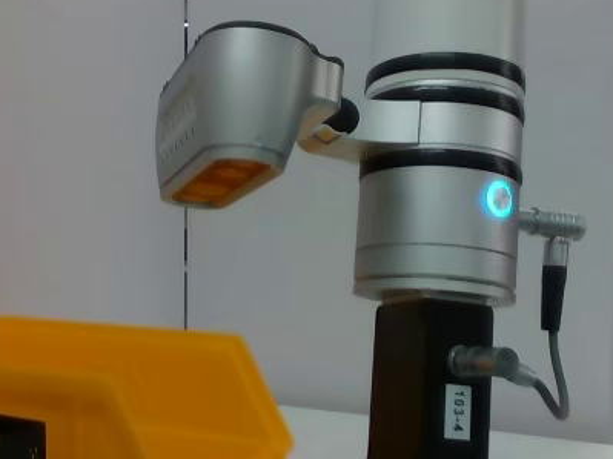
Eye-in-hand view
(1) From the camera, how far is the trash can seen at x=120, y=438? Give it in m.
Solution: About 0.422 meters
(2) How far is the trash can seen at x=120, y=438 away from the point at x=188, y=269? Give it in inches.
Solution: About 20.4 inches
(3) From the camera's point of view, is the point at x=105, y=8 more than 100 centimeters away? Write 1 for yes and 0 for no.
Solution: 0
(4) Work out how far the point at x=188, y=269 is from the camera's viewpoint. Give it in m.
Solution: About 0.937 meters
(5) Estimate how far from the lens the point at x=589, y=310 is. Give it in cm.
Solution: About 81.5 centimeters
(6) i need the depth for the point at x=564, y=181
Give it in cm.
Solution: About 81.7 centimeters
